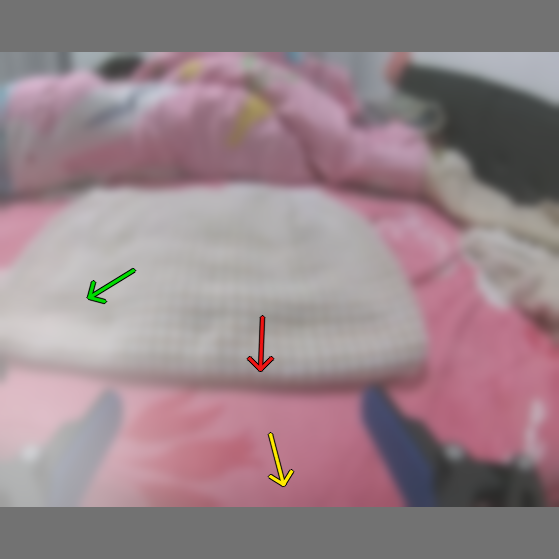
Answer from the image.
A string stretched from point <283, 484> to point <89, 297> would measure 25 cm.
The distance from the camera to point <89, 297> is 26 cm.
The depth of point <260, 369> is 23 cm.
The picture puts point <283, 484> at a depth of 18 cm.
